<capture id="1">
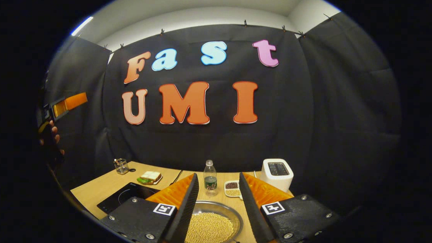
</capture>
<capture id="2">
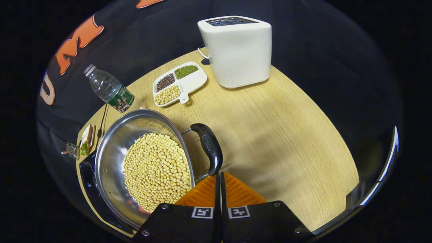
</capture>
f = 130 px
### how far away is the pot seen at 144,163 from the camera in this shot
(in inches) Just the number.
7.7

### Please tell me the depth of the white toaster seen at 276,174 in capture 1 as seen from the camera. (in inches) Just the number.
14.7

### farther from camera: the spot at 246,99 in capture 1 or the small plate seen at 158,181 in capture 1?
spot at 246,99 in capture 1

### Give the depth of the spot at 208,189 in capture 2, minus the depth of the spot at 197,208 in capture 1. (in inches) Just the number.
-10.0

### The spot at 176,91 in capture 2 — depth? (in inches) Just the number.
10.1

